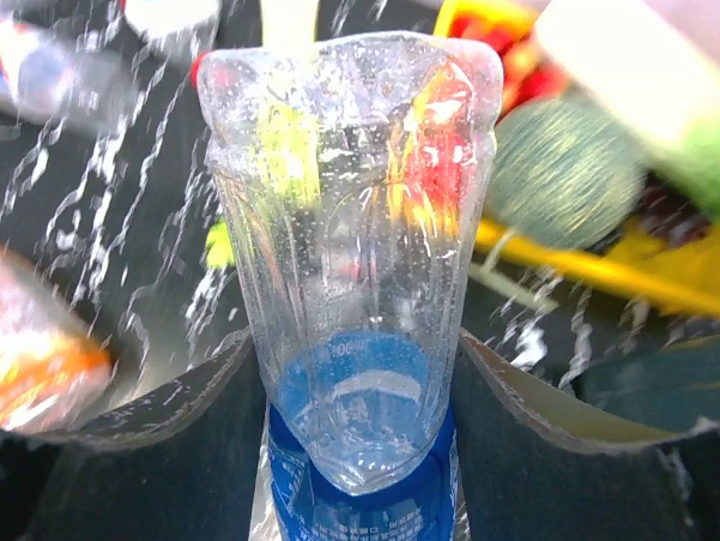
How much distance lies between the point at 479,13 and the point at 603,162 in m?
0.243

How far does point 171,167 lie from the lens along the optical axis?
0.452 meters

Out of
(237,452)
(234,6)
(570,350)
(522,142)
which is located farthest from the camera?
(234,6)

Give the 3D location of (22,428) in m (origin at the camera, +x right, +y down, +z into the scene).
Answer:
(-0.236, 0.111, 0.325)

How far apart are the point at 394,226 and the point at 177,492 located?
6.7cm

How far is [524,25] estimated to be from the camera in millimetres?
468

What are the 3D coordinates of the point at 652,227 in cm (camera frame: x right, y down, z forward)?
(30.1, -4.4, 47.6)

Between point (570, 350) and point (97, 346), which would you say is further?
point (570, 350)

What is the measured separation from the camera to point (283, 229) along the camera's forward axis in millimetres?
103

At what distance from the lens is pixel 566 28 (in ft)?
1.301

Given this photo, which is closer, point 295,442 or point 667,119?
point 295,442

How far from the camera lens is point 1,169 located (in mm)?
430

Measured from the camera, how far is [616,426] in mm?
70

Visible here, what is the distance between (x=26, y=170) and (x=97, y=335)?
0.169 m

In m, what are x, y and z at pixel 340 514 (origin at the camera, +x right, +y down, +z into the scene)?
(-0.005, 0.062, 0.117)

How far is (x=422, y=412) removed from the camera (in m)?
0.118

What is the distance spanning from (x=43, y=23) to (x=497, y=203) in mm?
476

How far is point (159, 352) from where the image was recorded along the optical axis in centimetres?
41.1

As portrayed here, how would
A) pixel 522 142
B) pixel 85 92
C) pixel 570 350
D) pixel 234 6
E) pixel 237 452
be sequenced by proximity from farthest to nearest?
pixel 234 6 > pixel 570 350 > pixel 85 92 > pixel 522 142 > pixel 237 452

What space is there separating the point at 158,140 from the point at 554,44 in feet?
1.227

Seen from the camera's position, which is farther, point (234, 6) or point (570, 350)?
point (234, 6)

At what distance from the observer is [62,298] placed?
0.411 metres

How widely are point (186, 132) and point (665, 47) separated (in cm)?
43.2
